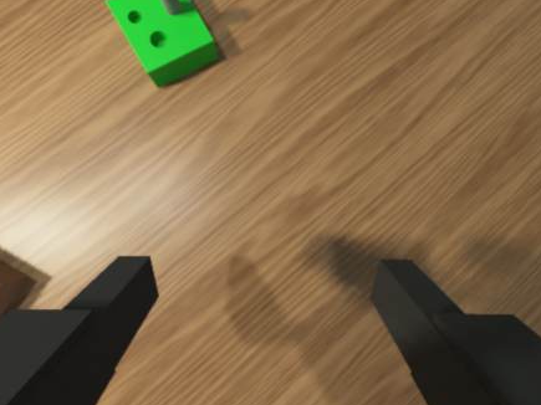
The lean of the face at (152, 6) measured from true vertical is 90 deg.
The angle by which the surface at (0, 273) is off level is 90 deg.
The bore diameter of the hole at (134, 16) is 1 centimeter.
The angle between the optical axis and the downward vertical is 7 deg.
